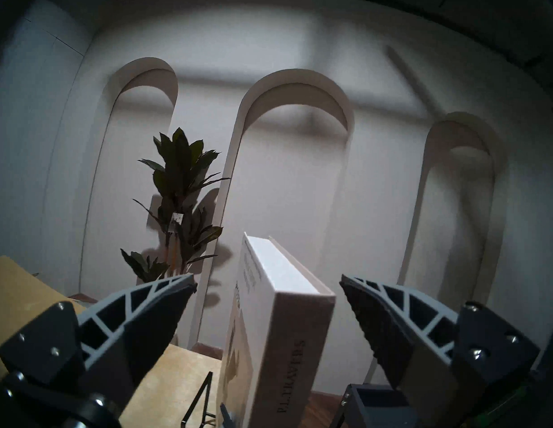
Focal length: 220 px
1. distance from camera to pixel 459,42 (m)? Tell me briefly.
Approximately 1.37 m.
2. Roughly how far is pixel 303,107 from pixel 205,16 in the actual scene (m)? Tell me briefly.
Roughly 1.14 m in a straight line.
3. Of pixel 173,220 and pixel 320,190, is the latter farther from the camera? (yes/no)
yes
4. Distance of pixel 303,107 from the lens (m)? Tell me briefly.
About 1.64 m from the camera.
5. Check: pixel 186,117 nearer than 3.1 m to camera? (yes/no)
yes
